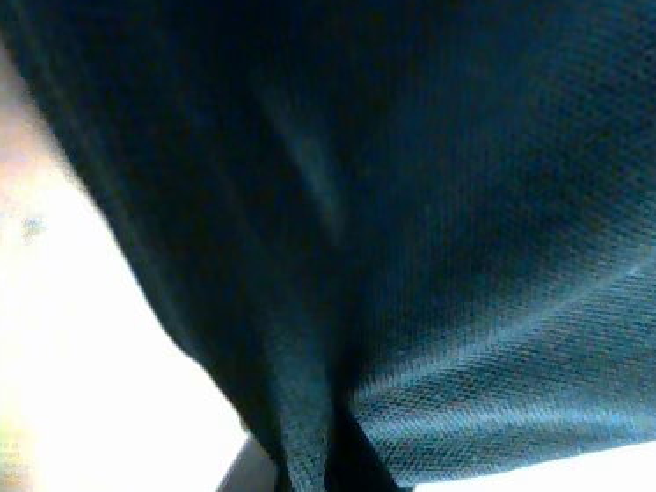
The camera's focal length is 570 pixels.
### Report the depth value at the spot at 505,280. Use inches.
3.3

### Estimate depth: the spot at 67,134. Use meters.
0.058

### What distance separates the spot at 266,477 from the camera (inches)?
2.6

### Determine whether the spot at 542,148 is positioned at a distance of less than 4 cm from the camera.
no

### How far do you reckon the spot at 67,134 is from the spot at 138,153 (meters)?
0.007

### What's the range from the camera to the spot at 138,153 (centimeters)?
6.2

